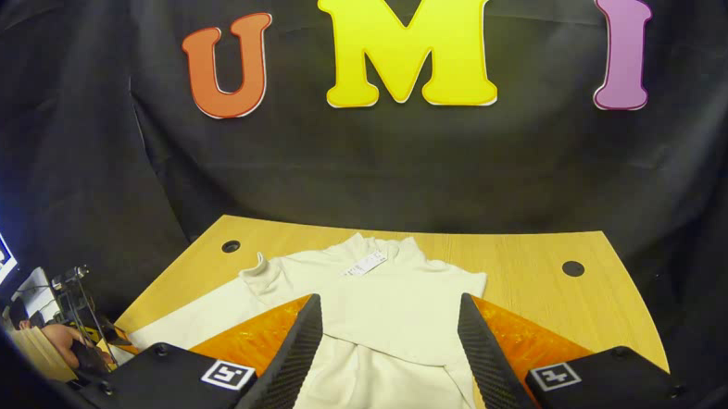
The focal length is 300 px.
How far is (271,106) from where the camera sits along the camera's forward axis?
2.240ft

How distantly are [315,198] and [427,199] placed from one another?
0.987 ft

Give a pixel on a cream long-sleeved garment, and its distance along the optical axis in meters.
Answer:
(390, 300), 0.558 meters

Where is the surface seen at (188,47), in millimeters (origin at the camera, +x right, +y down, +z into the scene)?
(-528, -492, 638)

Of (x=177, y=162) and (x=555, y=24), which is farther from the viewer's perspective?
(x=177, y=162)

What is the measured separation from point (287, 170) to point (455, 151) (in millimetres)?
436

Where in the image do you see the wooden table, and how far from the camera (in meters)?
(537, 310), 0.475 meters

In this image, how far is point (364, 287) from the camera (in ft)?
1.965

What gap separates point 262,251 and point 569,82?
87.4 centimetres

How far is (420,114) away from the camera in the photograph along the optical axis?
0.599 m

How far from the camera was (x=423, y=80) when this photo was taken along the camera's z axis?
1.819 ft

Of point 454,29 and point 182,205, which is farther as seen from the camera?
point 182,205

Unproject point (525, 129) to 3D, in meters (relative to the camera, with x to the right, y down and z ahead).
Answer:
(0.344, -0.178, 0.550)

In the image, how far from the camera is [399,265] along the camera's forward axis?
0.651 m

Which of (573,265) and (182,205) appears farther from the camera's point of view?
(182,205)

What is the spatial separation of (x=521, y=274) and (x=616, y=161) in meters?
0.388

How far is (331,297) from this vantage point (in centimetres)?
58.4

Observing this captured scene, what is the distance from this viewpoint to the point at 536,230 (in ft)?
2.265

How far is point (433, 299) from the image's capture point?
54.5 cm
